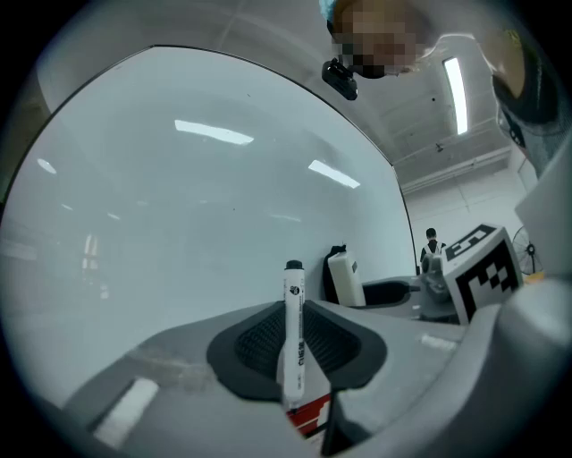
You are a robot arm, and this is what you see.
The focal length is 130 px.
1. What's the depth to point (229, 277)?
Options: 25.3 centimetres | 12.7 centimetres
12.7 centimetres
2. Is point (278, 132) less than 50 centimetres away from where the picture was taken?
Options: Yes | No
Yes
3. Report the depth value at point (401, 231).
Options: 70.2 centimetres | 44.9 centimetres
44.9 centimetres
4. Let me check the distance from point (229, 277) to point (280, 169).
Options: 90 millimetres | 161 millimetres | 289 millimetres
161 millimetres
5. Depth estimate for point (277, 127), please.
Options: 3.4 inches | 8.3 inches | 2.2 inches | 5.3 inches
8.3 inches
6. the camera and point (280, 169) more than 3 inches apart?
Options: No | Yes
Yes
